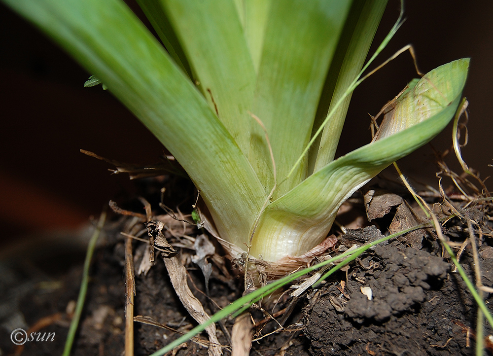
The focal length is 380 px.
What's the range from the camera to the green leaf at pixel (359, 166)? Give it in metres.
About 0.131 m.
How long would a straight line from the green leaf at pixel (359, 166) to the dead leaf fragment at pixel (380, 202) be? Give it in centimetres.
About 3.9 cm.
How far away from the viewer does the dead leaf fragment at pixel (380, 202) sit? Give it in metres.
About 0.163 m.
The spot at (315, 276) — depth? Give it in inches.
About 5.9 in.
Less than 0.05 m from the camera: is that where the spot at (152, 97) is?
No.
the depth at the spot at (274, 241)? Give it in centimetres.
About 15.3 cm.
